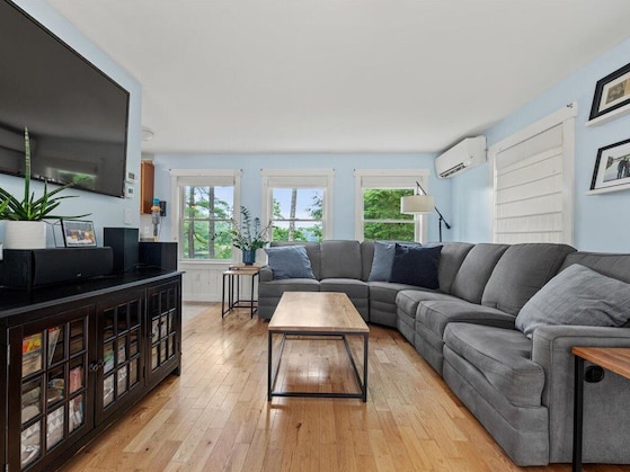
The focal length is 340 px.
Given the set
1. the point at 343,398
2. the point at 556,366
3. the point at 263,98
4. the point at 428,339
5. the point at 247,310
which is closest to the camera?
the point at 556,366

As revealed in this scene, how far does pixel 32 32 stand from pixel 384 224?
4.51 metres

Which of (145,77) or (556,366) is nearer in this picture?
(556,366)

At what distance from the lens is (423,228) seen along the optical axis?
5.23 m

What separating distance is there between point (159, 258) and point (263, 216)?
2.90 metres

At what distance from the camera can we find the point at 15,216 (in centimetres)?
148

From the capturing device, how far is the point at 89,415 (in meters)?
1.49

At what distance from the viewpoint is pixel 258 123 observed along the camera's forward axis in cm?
391

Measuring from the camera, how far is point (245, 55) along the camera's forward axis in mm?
2483

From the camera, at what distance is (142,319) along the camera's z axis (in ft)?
6.27

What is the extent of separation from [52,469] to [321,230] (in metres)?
4.33

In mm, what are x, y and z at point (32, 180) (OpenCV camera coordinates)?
(-1511, -295, 1754)

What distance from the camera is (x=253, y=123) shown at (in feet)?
12.8

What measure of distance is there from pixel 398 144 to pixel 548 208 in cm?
223

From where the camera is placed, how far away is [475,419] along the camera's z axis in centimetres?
190

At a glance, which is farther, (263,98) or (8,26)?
(263,98)

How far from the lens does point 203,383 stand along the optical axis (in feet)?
7.54

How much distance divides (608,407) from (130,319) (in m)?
2.31

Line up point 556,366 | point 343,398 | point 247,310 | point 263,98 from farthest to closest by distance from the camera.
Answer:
point 247,310 > point 263,98 > point 343,398 > point 556,366

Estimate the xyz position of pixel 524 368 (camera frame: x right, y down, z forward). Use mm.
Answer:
(927, 589, 1515)

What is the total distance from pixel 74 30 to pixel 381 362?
3.19 metres

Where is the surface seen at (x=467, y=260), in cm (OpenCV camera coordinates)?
(150, 25, 338)

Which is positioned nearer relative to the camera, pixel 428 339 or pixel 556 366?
pixel 556 366
